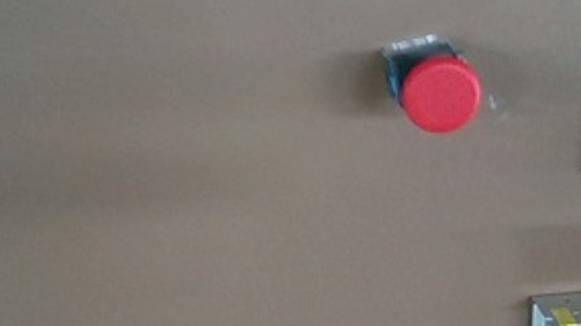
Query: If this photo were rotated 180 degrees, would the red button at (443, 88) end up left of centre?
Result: Yes.
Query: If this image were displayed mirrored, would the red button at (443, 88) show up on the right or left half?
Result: Left.
